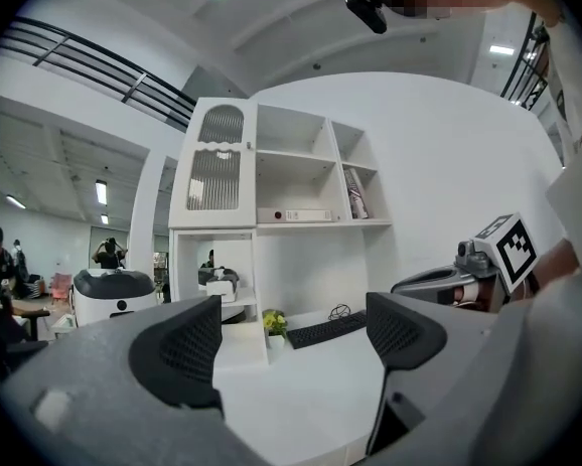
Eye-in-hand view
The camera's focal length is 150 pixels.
**quick q: pixel [186, 171] under 30 centimetres from the cam?
(A) Yes
(B) No**
B

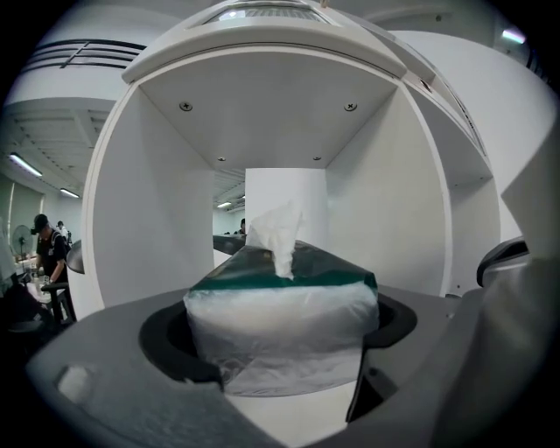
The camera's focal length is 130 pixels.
**quick q: pixel [387, 234] under 6.5 centimetres from the cam?
(A) Yes
(B) No**
B

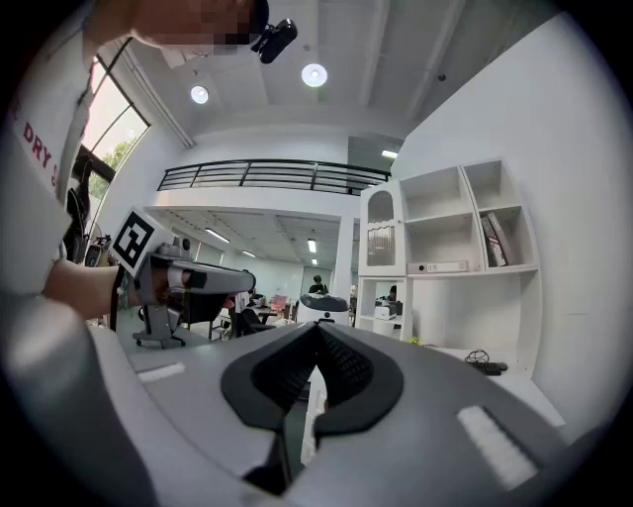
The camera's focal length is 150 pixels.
**quick q: pixel [314, 119] under 150 centimetres from the cam?
(A) Yes
(B) No**
B

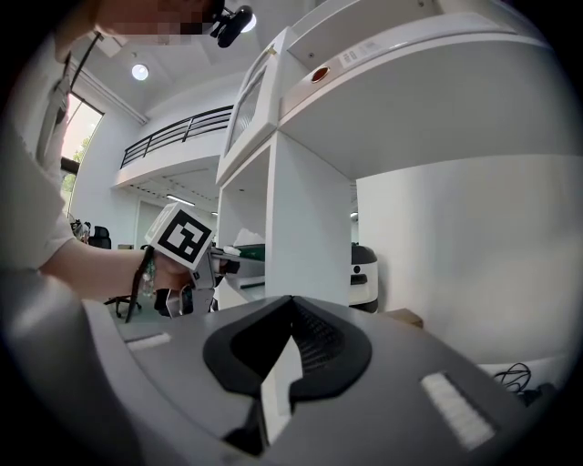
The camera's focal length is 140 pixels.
**quick q: pixel [260, 278] under 10 centimetres from the cam?
(A) Yes
(B) No**
B

